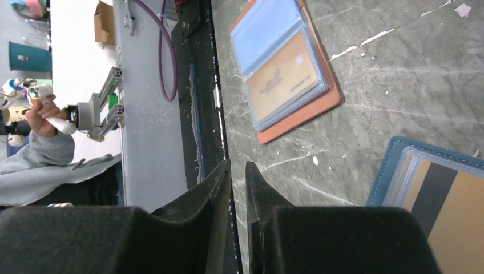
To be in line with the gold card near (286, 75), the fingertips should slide 4.3 centimetres to the right.
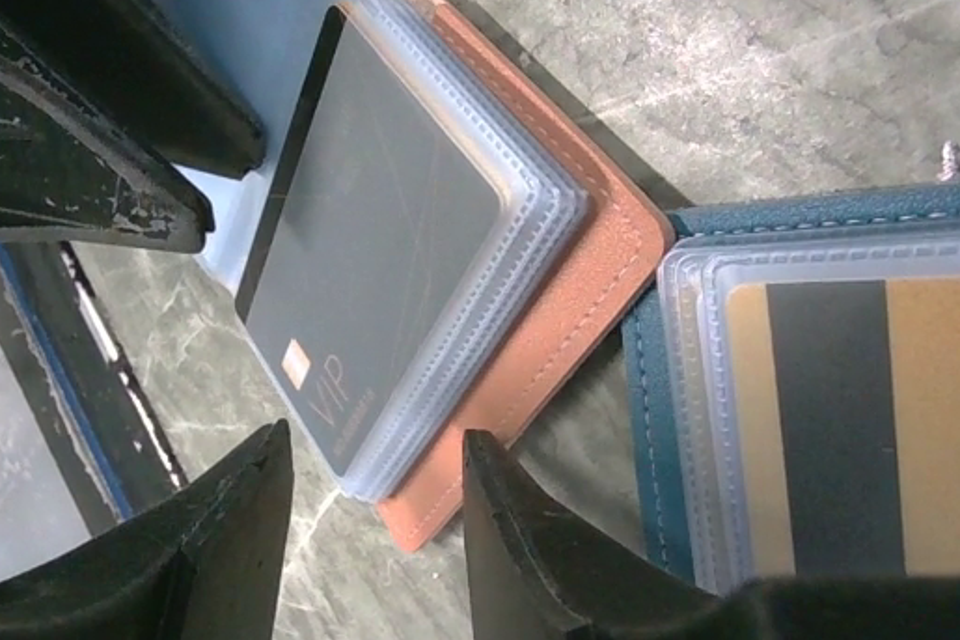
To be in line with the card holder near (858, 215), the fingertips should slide 6.1 centimetres to the right.
